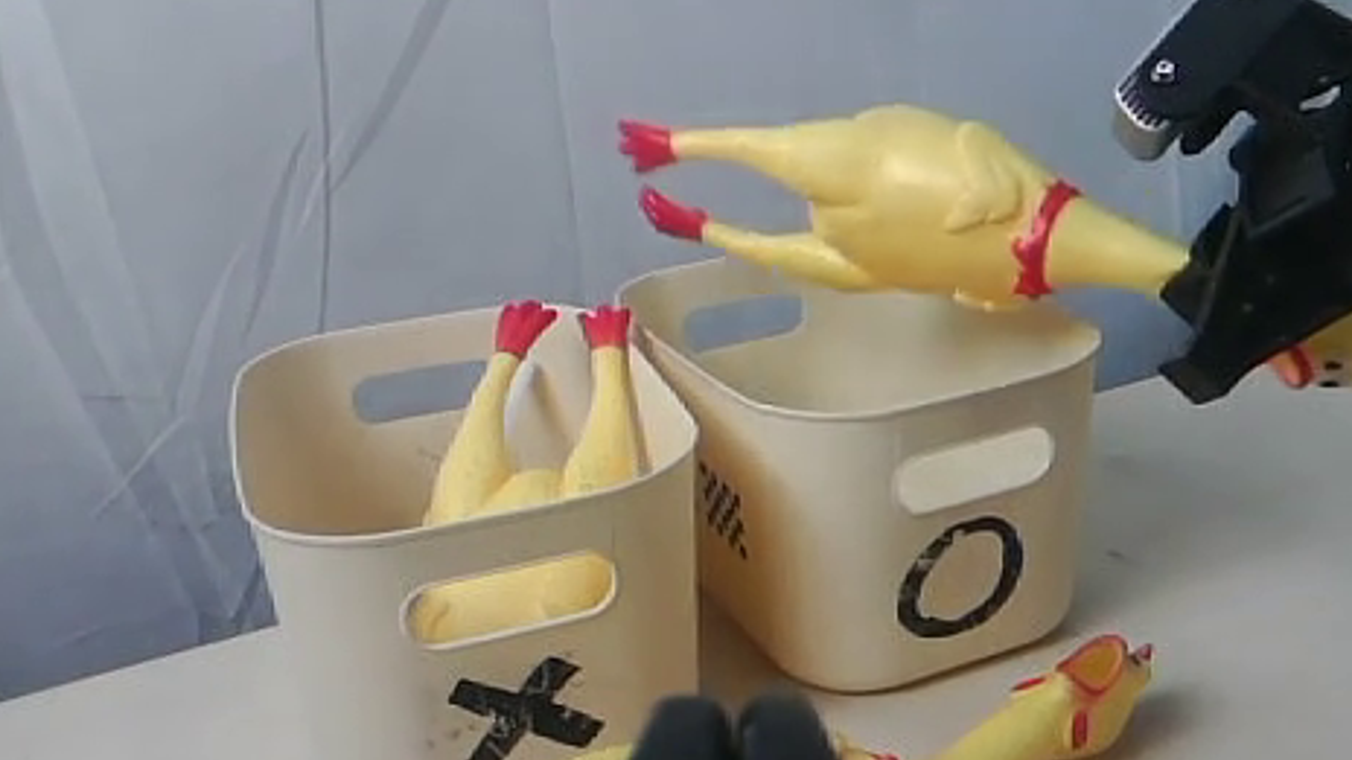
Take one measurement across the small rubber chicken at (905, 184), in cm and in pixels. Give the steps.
True size ≈ 7.3 cm
Endpoints: (890, 290), (916, 109)
Apparent size = √((916 - 890)² + (290 - 109)²) = 183 px
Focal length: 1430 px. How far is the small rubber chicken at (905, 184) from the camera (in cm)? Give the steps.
Depth = focal length · true size / apparent size = 1430 · 7.3 / 183 = 57.0 cm
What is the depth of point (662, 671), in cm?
57.8
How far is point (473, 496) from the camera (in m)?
0.62
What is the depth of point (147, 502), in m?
0.85
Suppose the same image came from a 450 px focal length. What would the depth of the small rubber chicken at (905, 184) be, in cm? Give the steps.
Depth = focal length · true size / apparent size = 450 · 7.3 / 183 = 18.0 cm
